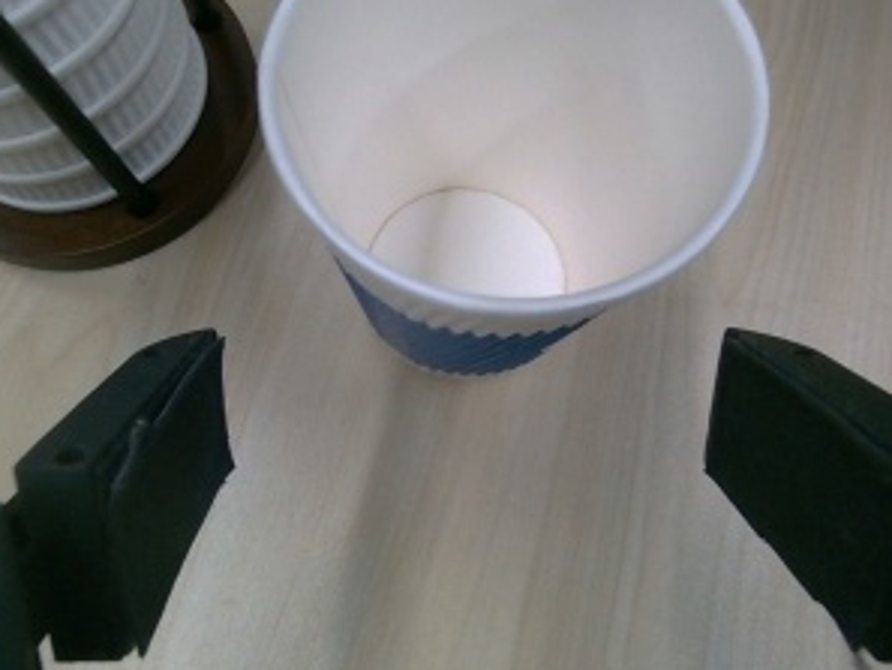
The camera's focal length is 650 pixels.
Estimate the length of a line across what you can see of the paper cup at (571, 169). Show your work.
Real span ≈ 7.2 cm
Edge pixels: (277, 169), (755, 169)
Span in the image = 755 - 277 = 478 px
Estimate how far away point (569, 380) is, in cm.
17.9
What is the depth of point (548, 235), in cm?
18.5
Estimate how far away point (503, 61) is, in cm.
14.5
